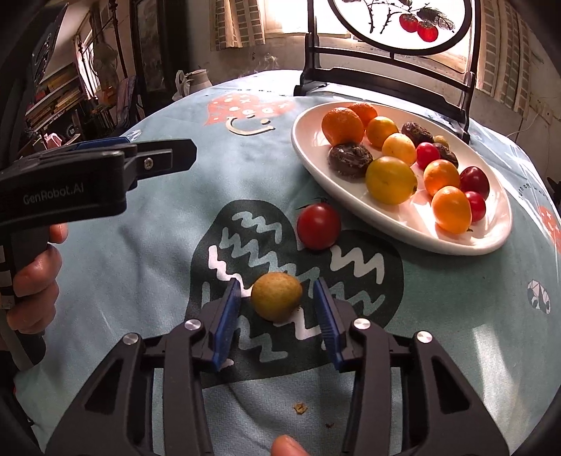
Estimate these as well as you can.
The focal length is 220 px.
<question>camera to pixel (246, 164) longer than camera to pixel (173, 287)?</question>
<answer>Yes.</answer>
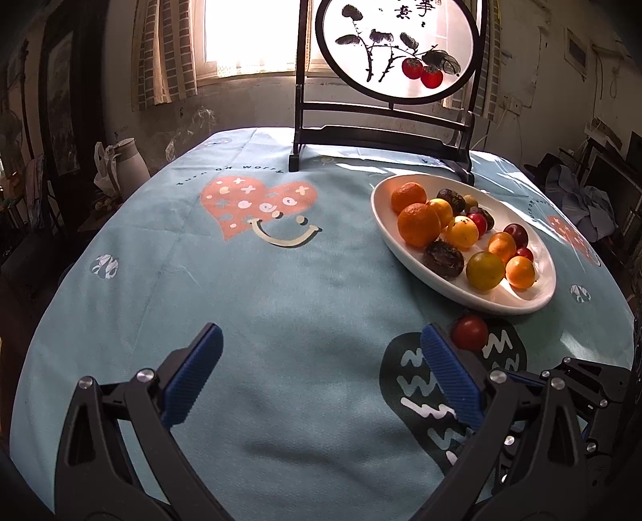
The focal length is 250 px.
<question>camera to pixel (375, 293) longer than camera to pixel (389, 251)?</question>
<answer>No.</answer>
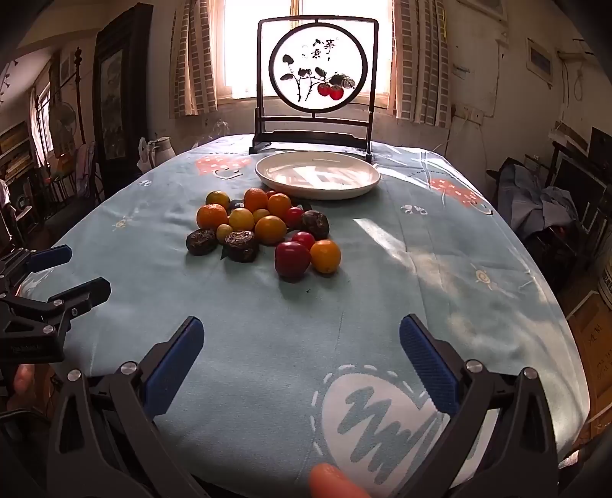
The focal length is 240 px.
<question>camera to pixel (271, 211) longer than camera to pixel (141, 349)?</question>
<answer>Yes.</answer>
